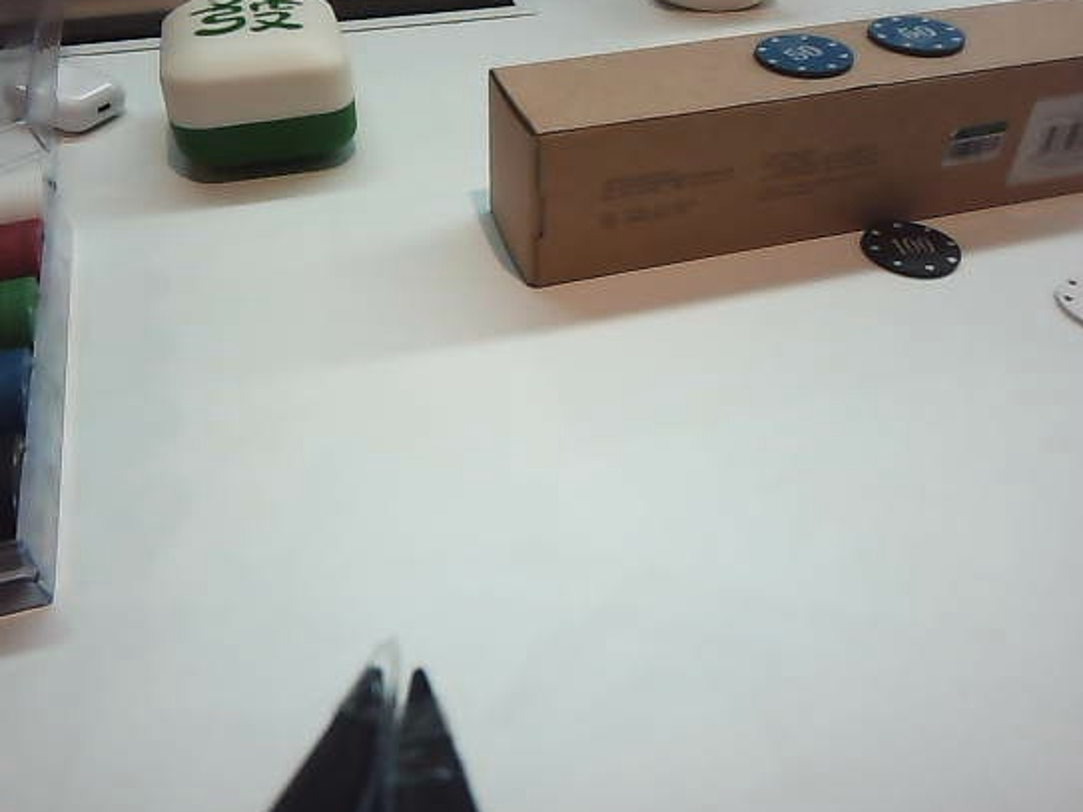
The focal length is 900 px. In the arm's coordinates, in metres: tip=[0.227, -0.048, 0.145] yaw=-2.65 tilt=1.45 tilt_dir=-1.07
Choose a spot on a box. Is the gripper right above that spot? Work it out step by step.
Box: pixel (677, 152)
Going straight down, the gripper lands: below the image
Offset right in the image ≈ 0.076 m
Offset up in the image ≈ 0.269 m
Image right, in the arm's axes = (cos(yaw), sin(yaw)) = (cos(-2.65), sin(-2.65)) = (-0.882, -0.472)
Image up, in the arm's axes = (-sin(yaw), cos(yaw)) = (0.472, -0.882)
Move = offset right × image right + offset up × image up = 0.076 × (-0.882, -0.472) + 0.269 × (0.472, -0.882) = (0.060, -0.273) m
New position = tip + move = (0.227, -0.048) + (0.060, -0.273) = (0.287, -0.321) m
Distance to move = √(0.060² + (-0.273)²) = 0.280 m
Lined up (within 0.02 m)? 0.280 ≥ 0.02, so no
